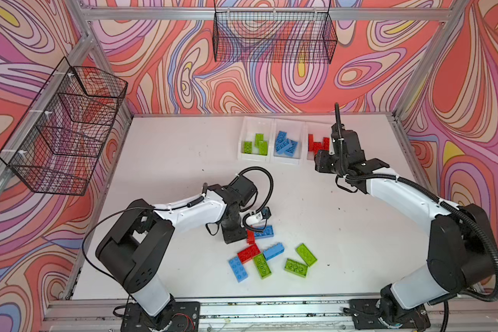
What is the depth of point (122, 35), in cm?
99.4
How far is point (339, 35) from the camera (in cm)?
102.1
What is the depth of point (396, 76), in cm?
115.3
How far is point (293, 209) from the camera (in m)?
0.957
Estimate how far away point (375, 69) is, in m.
1.129
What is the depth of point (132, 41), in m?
1.017
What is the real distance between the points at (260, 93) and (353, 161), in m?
0.609
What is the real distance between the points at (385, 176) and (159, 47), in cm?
87.5
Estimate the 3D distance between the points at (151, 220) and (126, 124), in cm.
88.7
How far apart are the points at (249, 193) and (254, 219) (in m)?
0.105
